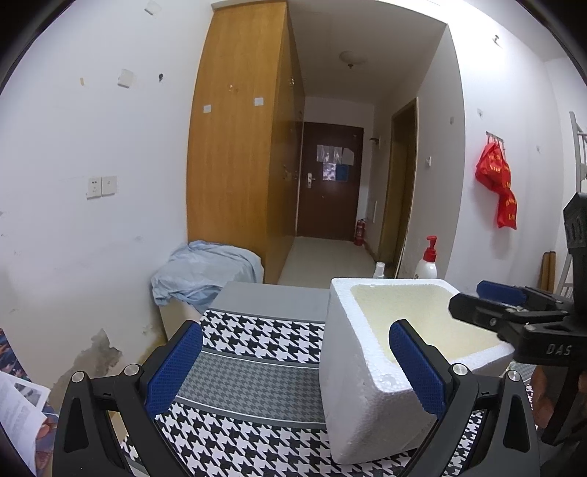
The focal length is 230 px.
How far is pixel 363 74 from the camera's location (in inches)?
83.94

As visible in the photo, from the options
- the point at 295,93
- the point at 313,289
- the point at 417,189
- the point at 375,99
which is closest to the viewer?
the point at 313,289

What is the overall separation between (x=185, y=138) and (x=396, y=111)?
2461 millimetres

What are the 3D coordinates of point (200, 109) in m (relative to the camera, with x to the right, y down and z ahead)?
(-0.650, -0.995, 1.204)

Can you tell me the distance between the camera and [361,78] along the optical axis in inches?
89.03

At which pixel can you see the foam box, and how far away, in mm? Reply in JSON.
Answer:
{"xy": [352, 367], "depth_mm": 167}

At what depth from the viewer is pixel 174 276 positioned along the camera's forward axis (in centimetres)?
110.3

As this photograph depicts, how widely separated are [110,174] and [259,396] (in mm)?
1040

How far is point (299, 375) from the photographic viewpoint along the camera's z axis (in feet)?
1.030

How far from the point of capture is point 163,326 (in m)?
1.231

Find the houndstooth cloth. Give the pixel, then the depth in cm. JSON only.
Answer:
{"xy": [253, 371], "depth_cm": 31.5}

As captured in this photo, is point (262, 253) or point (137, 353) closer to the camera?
point (137, 353)

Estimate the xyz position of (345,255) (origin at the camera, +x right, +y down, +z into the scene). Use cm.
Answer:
(72.7, 0.7, 321.6)

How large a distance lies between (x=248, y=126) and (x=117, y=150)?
817 millimetres

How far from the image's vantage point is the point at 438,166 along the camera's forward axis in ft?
4.641

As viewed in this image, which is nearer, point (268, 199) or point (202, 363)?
point (202, 363)

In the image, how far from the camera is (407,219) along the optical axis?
209.8cm

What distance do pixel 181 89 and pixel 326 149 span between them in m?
2.910

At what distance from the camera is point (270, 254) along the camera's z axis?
1709mm
